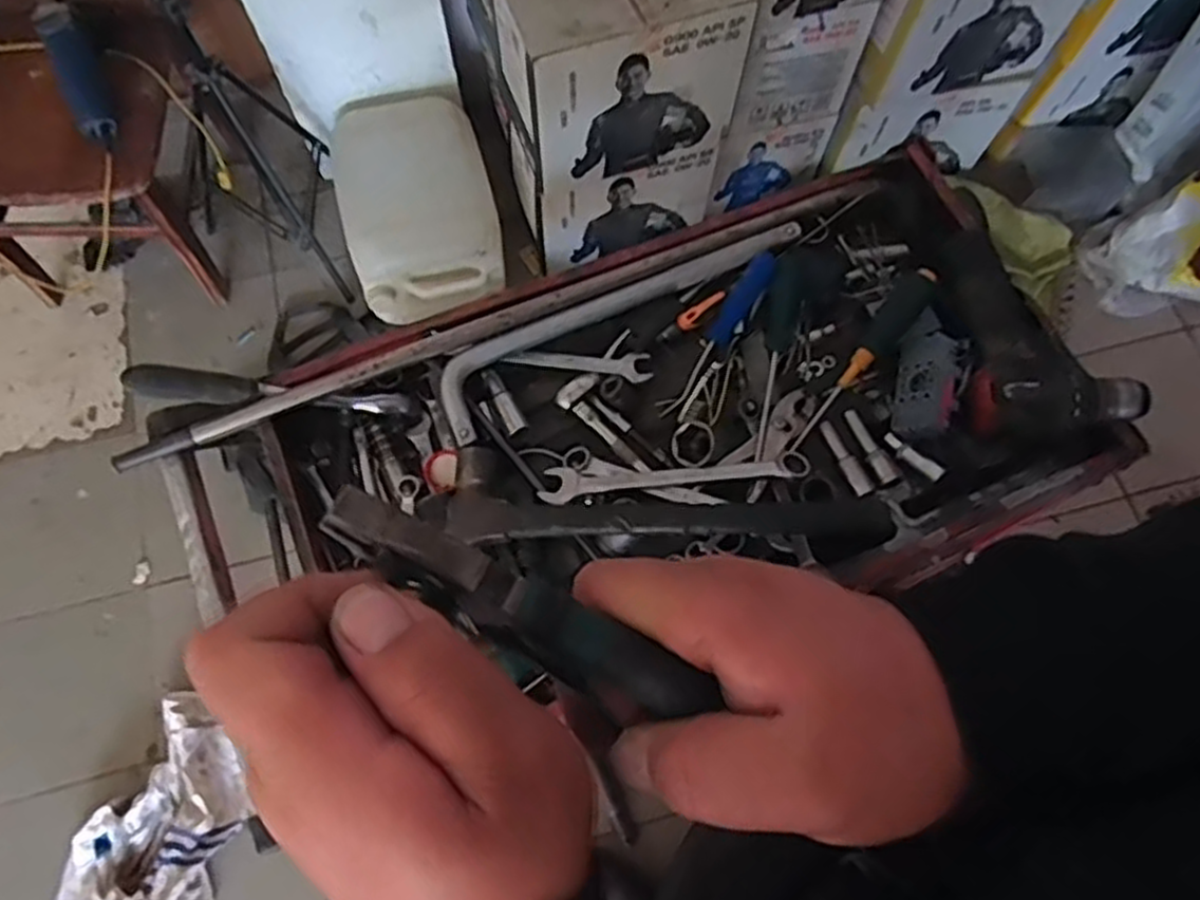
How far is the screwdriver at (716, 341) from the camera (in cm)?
77.6
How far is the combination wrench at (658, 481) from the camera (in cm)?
72.0
